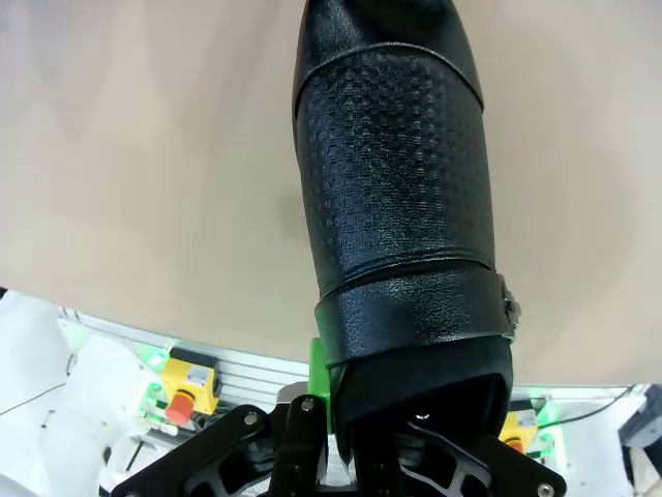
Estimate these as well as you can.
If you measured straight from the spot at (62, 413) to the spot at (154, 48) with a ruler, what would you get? about 51.2 centimeters
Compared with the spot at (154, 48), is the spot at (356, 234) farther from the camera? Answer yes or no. no
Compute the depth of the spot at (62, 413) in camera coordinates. about 41.3 centimeters
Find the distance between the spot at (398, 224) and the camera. about 10.2 centimeters
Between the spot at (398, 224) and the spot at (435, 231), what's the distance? about 1.1 centimeters
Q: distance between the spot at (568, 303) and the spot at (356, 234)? about 21.0 centimeters
